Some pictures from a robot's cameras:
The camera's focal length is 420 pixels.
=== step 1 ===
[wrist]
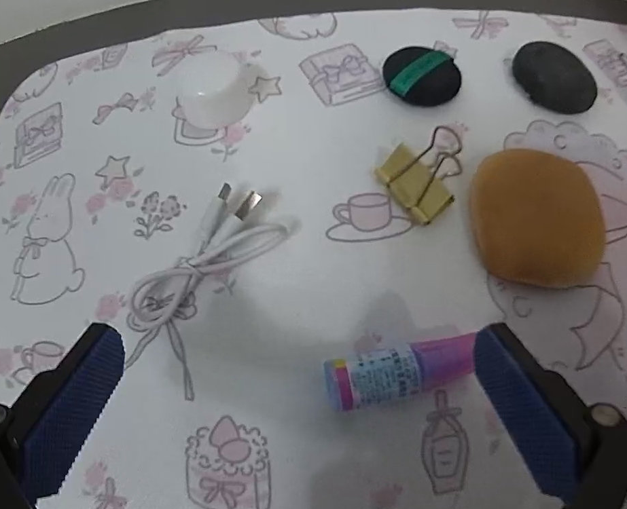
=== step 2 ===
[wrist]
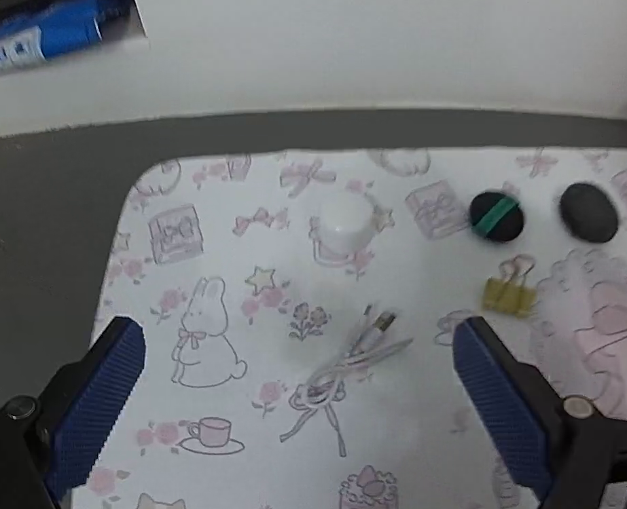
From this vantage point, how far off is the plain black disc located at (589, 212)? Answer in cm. 25 cm
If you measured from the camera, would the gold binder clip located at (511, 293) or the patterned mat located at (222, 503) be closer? the patterned mat
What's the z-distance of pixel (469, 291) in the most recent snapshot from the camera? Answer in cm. 25 cm
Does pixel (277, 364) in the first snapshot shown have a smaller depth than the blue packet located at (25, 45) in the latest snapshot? yes
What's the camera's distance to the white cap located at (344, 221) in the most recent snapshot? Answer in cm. 25 cm
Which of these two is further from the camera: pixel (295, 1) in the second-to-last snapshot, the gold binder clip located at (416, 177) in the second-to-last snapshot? pixel (295, 1) in the second-to-last snapshot
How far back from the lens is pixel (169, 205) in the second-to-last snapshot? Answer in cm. 18 cm
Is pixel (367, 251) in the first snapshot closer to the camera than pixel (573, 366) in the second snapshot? yes
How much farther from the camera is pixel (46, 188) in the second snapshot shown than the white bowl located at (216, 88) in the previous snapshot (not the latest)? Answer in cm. 13 cm
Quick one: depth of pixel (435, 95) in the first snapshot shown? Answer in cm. 18 cm
